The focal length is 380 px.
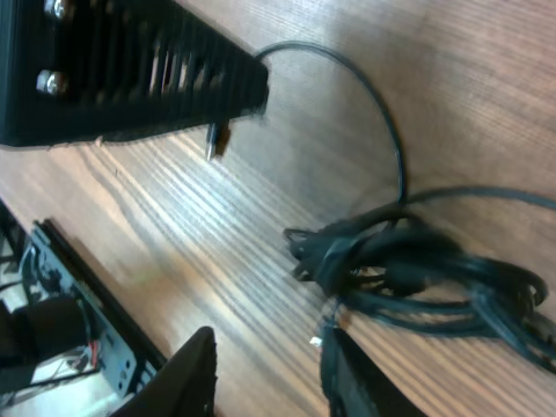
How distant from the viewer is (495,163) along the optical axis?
0.197 meters

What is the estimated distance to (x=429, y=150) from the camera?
0.214m

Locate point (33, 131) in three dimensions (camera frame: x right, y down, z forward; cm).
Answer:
(-7.1, -2.2, 10.8)

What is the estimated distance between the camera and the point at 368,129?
0.761ft

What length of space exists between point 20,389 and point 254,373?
216 millimetres

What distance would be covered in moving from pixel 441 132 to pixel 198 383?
0.188 meters

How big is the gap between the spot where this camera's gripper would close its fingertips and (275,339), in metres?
0.215

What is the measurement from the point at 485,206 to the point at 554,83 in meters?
0.066

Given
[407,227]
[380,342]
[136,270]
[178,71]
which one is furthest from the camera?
[136,270]

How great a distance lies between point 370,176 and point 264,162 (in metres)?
0.082

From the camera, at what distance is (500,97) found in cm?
19.1

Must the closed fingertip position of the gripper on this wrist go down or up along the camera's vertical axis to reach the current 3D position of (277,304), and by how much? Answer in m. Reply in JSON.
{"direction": "down", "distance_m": 0.039}

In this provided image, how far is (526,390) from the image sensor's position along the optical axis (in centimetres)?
20.3

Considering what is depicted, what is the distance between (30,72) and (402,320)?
225mm

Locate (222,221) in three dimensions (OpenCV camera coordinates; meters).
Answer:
(-0.046, 0.011, 0.312)

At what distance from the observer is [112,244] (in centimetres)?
40.8

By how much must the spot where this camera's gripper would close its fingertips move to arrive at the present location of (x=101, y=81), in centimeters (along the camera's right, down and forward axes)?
(-5.4, -7.5, 2.3)

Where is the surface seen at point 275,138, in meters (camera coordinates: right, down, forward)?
(-0.002, -0.050, 0.271)

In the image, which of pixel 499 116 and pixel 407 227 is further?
pixel 407 227

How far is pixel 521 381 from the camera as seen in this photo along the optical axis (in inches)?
8.02

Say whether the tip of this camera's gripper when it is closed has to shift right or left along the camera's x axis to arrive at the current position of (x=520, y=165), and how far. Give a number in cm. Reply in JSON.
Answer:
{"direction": "right", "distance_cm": 12.5}

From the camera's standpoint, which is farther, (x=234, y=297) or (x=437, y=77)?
(x=234, y=297)

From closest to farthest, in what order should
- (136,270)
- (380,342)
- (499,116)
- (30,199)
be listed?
1. (499,116)
2. (380,342)
3. (136,270)
4. (30,199)

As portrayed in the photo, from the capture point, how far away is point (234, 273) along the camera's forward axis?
12.30 inches

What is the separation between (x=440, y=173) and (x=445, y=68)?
0.185ft

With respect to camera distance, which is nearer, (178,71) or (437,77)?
(178,71)

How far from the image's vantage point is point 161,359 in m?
0.382
